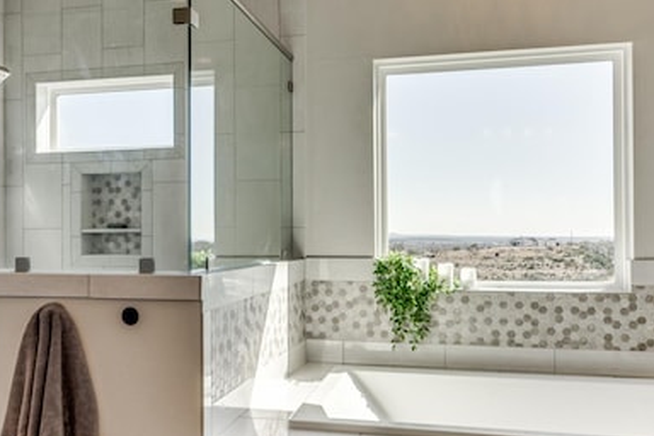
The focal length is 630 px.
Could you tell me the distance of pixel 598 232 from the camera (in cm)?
287

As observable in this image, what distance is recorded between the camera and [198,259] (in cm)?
199

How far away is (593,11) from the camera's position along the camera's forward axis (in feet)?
9.23

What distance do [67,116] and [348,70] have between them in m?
1.44

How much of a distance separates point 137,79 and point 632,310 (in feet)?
7.40

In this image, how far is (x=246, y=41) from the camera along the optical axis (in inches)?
99.9

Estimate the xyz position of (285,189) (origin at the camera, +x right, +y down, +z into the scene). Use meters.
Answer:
(-0.20, -0.13, 2.97)

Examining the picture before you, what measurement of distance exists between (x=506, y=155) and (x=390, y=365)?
3.66 ft

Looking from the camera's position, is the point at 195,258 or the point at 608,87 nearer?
the point at 195,258

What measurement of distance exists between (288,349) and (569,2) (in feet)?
6.51

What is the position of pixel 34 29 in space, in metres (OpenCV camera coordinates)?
(-0.96, -0.61, 2.03)

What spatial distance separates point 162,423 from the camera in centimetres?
193

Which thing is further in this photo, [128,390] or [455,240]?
[455,240]

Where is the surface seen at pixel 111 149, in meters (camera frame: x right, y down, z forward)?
(-0.69, -0.22, 1.98)

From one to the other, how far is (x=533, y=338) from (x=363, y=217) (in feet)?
3.09

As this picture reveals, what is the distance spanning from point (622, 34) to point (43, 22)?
2.34 m

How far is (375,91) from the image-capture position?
119 inches

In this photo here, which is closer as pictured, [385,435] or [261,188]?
[385,435]

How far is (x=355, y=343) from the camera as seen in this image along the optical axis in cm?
302

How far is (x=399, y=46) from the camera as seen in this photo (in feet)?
9.78

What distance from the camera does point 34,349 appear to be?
1949 mm
